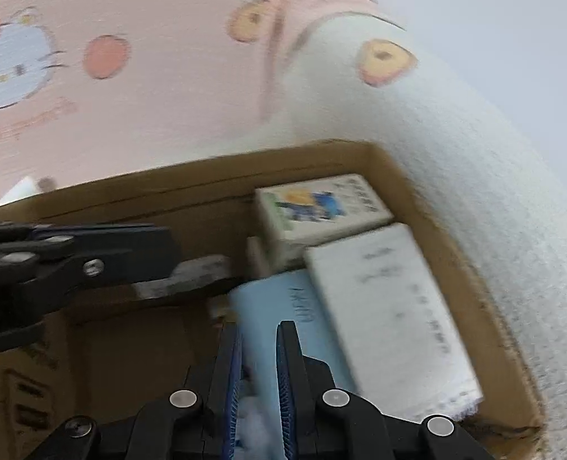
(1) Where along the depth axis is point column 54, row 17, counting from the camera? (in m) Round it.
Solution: 0.32
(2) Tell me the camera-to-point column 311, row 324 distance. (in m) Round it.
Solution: 0.20
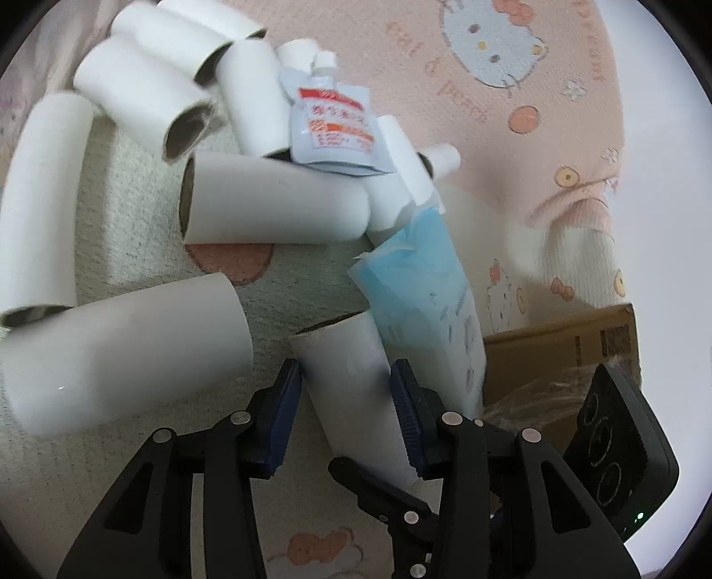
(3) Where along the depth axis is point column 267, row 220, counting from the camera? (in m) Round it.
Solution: 0.11
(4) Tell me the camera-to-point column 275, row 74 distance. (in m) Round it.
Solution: 0.12
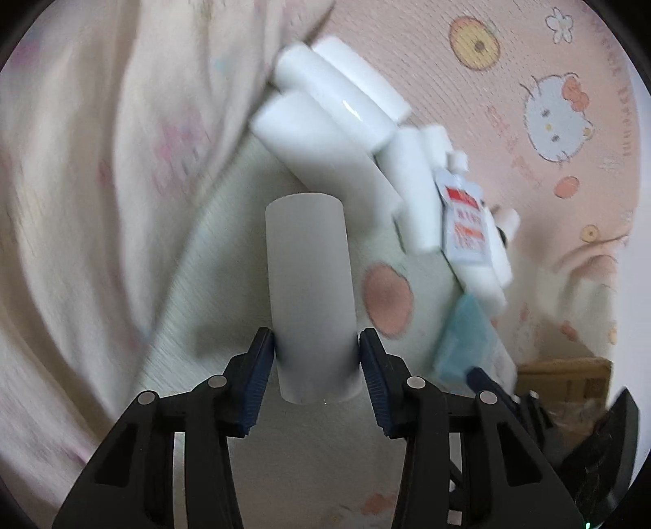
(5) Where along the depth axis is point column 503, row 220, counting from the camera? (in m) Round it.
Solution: 0.26
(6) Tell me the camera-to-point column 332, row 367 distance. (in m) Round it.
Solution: 0.11
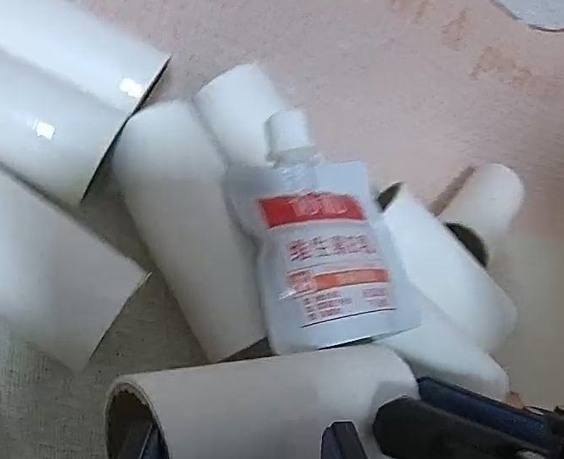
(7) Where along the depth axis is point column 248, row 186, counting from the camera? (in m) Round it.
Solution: 0.20
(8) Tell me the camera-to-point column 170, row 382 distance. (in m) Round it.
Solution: 0.12
